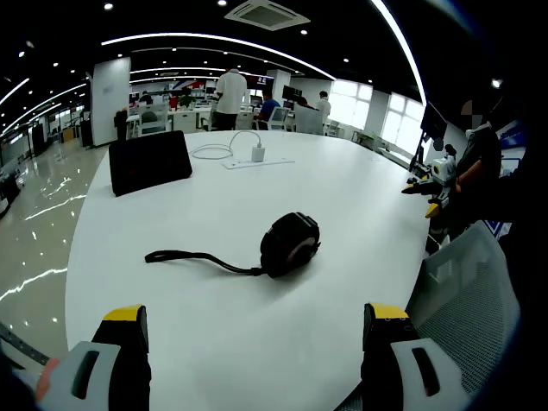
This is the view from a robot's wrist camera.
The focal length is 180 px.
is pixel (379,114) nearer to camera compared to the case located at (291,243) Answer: no
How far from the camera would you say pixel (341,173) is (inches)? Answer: approximately 29.3 inches
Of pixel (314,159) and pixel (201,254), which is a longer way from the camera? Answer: pixel (314,159)
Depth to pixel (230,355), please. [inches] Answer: approximately 5.8 inches
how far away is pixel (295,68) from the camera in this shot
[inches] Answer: approximately 208.8 inches
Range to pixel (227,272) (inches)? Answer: approximately 9.7 inches
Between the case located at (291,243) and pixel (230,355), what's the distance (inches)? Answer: approximately 6.0 inches
